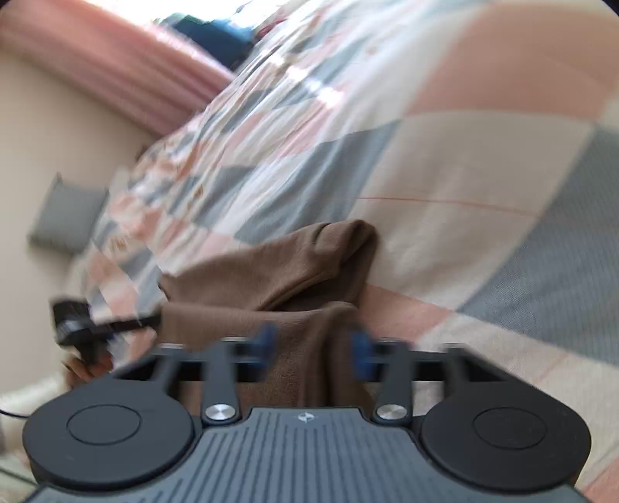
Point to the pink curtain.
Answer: (115, 65)
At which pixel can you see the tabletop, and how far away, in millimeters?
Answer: I don't see any tabletop in this image.
